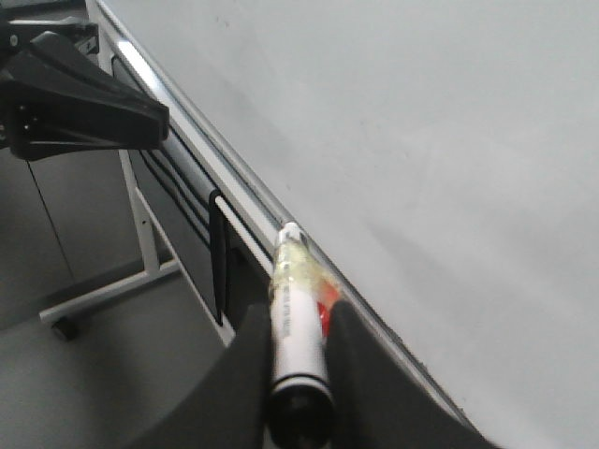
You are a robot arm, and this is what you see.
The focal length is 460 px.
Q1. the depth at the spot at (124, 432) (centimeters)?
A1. Roughly 107 cm from the viewpoint.

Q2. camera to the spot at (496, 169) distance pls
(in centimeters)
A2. The camera is 20 cm from the spot at (496, 169).

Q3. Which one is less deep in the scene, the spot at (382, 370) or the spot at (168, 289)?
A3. Should be the spot at (382, 370).

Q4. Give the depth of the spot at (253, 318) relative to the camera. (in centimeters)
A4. Roughly 10 cm.

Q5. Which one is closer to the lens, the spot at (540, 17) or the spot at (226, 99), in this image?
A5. The spot at (540, 17) is nearer.

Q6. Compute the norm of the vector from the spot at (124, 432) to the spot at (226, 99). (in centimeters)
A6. Just about 95 cm.

